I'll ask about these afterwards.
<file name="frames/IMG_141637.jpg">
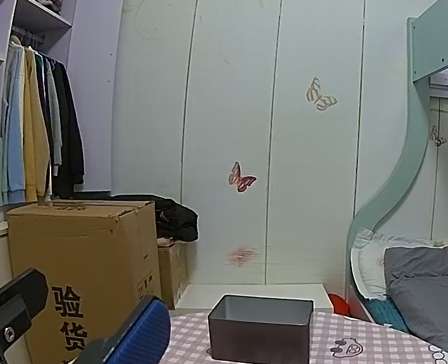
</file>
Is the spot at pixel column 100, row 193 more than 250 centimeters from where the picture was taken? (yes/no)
no

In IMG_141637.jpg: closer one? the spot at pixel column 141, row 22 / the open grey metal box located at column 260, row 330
open grey metal box located at column 260, row 330

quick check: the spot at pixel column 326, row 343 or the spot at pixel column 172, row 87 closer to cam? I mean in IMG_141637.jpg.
spot at pixel column 326, row 343

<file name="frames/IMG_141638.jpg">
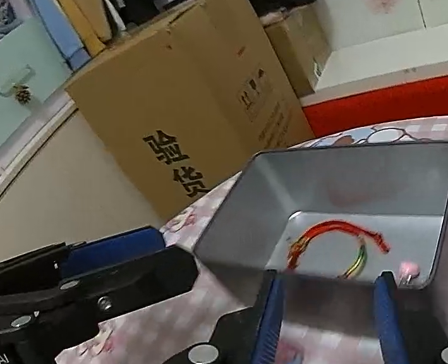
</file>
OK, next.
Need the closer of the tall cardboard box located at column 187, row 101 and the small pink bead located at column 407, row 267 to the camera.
small pink bead

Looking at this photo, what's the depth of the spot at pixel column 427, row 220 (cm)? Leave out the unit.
23

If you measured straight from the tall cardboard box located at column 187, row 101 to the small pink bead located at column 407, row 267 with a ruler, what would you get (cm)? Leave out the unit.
70

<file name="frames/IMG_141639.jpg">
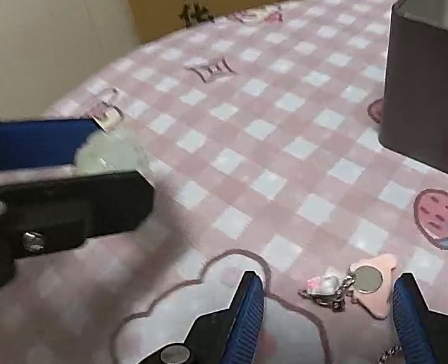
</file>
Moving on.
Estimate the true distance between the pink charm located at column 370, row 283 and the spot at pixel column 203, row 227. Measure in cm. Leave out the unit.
7

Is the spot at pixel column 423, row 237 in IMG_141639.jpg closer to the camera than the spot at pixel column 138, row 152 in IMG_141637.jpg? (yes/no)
yes

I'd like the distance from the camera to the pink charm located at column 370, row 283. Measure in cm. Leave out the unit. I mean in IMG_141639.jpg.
12

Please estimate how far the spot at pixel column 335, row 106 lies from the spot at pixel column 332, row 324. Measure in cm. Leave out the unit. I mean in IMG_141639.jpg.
11

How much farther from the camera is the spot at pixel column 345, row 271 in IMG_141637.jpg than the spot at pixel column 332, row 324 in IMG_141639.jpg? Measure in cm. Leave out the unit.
159

